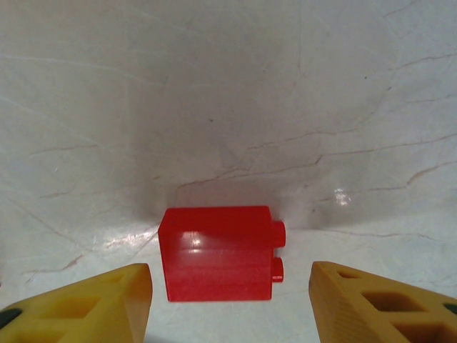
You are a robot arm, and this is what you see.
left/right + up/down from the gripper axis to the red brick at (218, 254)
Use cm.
0.4 centimetres left, 0.7 centimetres up

